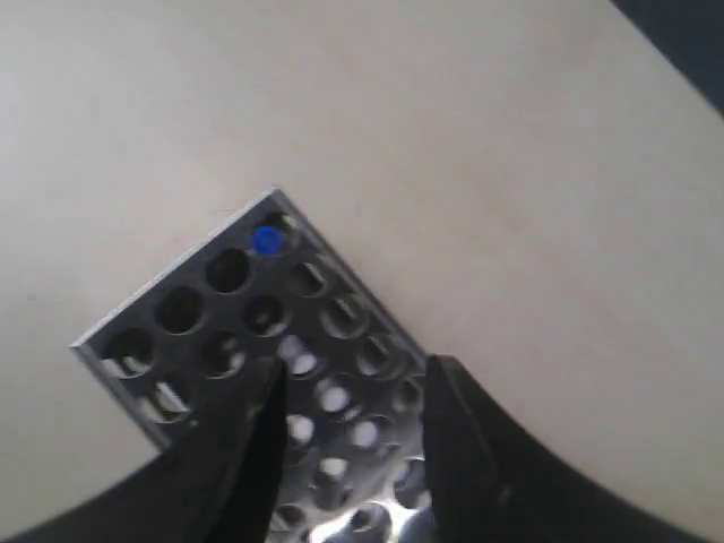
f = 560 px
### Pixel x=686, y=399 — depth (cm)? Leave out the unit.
35.5

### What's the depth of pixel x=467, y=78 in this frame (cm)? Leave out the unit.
37.2

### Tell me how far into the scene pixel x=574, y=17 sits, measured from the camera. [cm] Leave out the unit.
38.8

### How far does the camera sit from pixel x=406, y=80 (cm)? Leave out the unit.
36.6

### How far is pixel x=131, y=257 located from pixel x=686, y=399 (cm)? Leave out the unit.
35.1

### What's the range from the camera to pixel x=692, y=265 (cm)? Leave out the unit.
37.0

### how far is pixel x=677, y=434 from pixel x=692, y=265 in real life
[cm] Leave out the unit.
10.9

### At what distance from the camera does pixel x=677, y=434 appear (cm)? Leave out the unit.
35.1

